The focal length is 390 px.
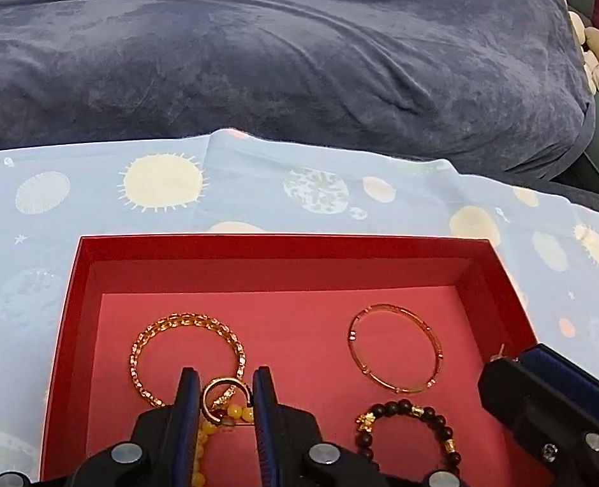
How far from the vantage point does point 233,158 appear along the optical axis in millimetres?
308

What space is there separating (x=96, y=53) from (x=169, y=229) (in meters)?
0.541

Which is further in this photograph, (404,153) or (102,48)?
(404,153)

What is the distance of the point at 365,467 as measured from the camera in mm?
72

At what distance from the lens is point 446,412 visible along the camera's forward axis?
200 millimetres

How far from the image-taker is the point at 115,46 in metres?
0.589

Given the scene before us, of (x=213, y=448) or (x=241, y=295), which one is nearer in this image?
(x=213, y=448)

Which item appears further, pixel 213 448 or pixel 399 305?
pixel 399 305

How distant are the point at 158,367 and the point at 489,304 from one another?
200 mm

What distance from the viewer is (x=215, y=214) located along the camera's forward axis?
0.877 ft

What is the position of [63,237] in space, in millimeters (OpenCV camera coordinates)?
(-155, -7, 227)

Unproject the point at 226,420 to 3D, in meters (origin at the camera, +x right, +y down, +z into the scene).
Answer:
(-0.033, 0.085, 0.173)

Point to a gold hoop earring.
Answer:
(222,398)

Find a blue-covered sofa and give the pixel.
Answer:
(224, 53)

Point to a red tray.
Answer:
(275, 249)

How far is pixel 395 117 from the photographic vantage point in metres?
0.771

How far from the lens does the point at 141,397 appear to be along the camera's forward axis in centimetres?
17.1

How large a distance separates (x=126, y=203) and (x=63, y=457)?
18.3 centimetres

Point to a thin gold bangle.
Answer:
(395, 348)

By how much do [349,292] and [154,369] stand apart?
12.5 cm

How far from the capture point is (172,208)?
0.860 ft
